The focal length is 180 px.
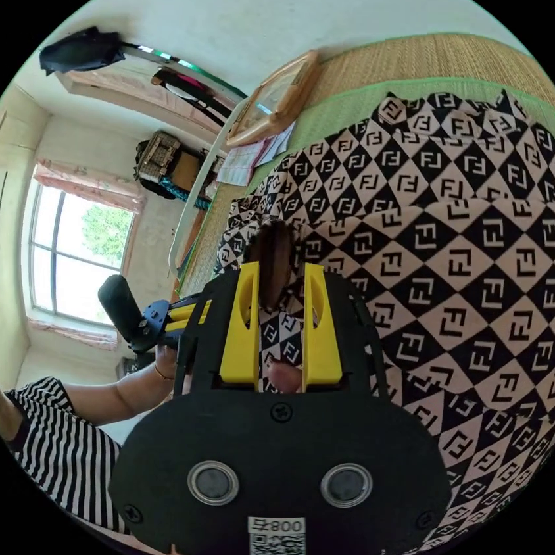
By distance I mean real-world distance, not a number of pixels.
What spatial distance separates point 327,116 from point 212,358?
481 mm

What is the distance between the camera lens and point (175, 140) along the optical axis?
4.989ft

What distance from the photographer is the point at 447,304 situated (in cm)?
12.9

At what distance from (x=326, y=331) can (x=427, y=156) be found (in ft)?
0.82

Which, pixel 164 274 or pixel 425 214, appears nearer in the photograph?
pixel 425 214

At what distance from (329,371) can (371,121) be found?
337 millimetres

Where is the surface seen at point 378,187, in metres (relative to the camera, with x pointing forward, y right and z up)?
(0.208, 0.135, 0.120)

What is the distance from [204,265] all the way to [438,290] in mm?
659

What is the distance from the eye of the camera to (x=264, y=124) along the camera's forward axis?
0.41m

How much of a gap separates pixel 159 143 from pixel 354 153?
222.8 cm

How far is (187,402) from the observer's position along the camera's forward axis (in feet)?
0.15

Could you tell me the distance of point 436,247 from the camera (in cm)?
14.2

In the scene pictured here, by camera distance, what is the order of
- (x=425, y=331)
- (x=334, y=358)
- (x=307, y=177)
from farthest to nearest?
1. (x=307, y=177)
2. (x=425, y=331)
3. (x=334, y=358)

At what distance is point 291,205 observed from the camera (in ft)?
1.06

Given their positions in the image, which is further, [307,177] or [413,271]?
[307,177]

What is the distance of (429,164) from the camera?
0.15 m

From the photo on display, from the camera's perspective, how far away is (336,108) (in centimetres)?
29.2

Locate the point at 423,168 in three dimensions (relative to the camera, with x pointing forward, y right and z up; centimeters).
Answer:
(15.9, 17.8, 13.1)

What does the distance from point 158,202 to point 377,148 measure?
10.204ft

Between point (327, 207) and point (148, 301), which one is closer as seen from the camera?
point (327, 207)

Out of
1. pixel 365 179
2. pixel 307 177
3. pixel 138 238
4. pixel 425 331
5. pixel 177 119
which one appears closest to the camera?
pixel 425 331

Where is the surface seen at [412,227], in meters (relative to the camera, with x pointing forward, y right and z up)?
(0.161, 0.143, 0.051)

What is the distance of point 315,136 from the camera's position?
33.0 centimetres
